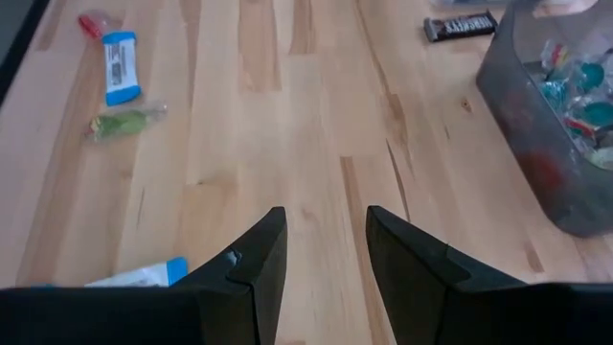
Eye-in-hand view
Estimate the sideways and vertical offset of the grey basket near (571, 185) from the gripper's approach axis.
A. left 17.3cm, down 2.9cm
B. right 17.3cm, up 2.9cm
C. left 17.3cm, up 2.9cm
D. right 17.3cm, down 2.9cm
D. right 17.3cm, down 2.9cm
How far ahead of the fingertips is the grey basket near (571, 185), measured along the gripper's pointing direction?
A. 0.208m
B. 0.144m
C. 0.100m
C. 0.100m
